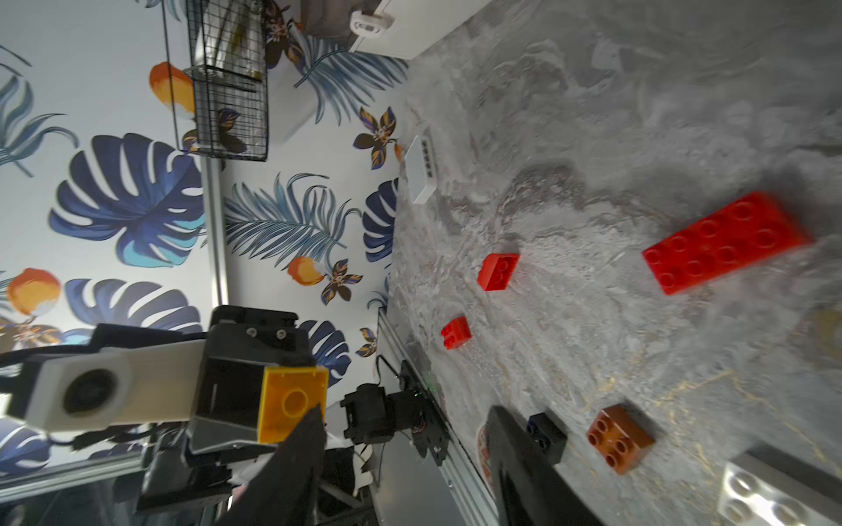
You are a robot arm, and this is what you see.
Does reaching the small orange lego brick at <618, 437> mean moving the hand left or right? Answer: right
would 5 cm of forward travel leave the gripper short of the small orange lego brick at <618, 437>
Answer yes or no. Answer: yes
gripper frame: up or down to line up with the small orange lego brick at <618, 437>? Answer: down
